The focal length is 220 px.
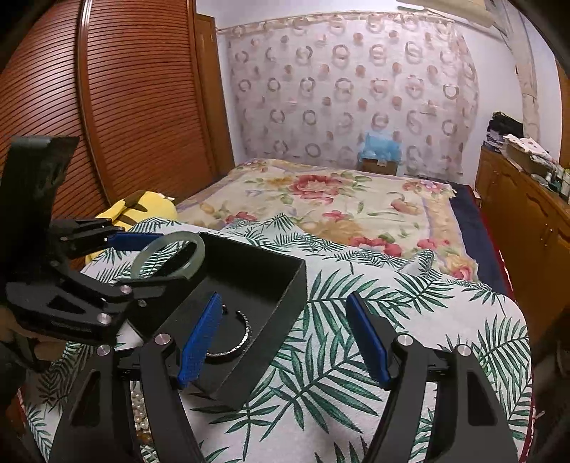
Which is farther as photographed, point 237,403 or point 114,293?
point 237,403

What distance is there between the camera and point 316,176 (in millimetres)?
1200

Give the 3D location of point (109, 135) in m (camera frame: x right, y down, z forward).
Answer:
(-0.727, -0.439, 0.620)

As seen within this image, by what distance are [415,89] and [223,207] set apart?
1.751 metres

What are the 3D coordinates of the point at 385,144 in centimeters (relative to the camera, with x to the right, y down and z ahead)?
(86.8, -82.2, 160.6)

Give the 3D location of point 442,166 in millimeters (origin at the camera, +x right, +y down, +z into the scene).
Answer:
(1382, -646, 1467)

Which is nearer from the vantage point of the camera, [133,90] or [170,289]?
[170,289]

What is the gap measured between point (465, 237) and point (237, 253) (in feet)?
2.941

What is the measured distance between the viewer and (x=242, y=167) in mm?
1355

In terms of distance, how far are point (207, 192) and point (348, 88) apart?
1462mm

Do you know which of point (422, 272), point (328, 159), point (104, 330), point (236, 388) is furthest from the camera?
point (328, 159)

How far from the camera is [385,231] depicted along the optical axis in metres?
0.743

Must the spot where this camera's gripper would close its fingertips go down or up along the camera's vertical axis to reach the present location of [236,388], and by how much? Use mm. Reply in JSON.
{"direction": "down", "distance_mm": 62}

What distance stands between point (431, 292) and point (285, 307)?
6.30 inches

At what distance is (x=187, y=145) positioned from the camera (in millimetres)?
1065

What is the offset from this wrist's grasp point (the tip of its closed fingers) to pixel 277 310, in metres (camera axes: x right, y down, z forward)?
(-0.005, 0.012, 0.020)

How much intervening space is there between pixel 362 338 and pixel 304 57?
6.938 feet

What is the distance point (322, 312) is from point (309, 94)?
1.980m

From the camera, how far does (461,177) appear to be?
1.434 m

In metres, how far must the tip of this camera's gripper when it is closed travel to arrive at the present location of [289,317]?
0.054

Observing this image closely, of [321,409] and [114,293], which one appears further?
[321,409]

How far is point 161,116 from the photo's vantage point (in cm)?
84.9

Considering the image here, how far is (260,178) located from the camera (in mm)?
1212

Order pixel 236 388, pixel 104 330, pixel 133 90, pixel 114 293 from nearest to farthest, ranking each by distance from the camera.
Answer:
pixel 104 330
pixel 114 293
pixel 236 388
pixel 133 90

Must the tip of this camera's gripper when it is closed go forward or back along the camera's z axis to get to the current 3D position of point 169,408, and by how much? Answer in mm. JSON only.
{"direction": "back", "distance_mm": 89}

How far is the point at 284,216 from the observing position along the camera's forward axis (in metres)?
0.754

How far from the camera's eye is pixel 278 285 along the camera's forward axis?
0.204 meters
